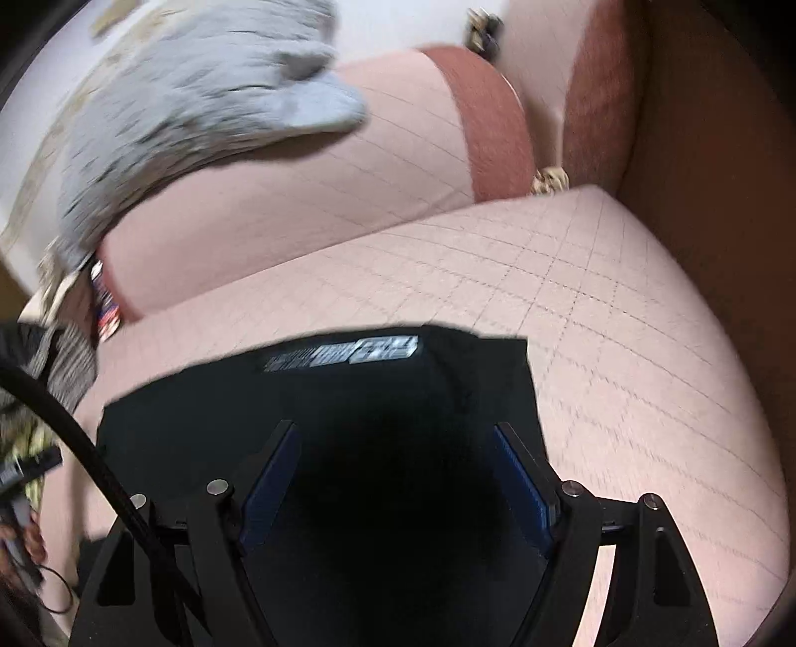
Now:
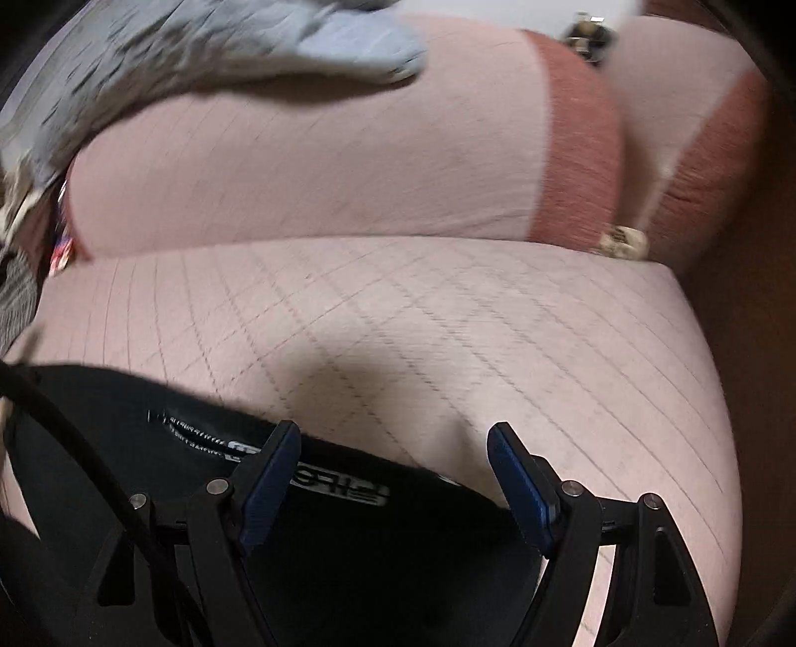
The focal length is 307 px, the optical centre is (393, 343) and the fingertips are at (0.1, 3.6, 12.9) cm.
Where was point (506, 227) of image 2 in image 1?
[458, 199]
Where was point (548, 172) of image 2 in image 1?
[472, 153]
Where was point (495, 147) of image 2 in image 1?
[431, 148]
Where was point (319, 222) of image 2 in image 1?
[333, 234]
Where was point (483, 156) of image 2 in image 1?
[425, 156]
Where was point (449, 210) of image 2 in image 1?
[416, 199]
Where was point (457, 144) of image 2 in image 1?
[405, 154]
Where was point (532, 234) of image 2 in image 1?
[478, 198]
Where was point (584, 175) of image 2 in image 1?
[499, 145]
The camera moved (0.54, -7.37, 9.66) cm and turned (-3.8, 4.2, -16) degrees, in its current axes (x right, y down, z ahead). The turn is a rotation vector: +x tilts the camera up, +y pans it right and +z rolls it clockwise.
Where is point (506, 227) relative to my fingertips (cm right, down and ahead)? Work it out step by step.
In image 1: (458, 199)
Lens distortion: too large to triangulate
Depth by eye ≈ 24.4 cm
Right of the camera ≈ 10.0 cm
Down from the camera ≈ -10.2 cm
Offset = (right, down, depth) - fingertips = (10.0, -10.2, 24.4) - (0.1, 3.6, 12.9) = (9.9, -13.8, 11.5) cm
If I closed now, would that point be between the fingertips? no
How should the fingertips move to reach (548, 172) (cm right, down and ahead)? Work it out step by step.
In image 1: (472, 153)
Lens distortion: noticeable, but triangulation still works here
Corrected for the turn = (472, 153) rotated by (3.8, -4.2, 16) degrees = (504, 156)
Shift in x = 504 - 548 = -44 px
Pixels from centre = 504 - 393 = 111 px
Depth = (focal length · move right - pixels from centre · move ahead) / shift = (307 · 0.54 - 111 · 9.66) / (-44) = (165.78 - 1072.26) / (-44) = -906.48 / (-44) = 20.6 cm
Right of the camera ≈ 13.2 cm
Down from the camera ≈ -14.5 cm
Offset = (right, down, depth) - fingertips = (13.2, -14.5, 20.6) - (0.1, 3.6, 12.9) = (13.1, -18.1, 7.7) cm
If I closed now, would that point be between the fingertips? no
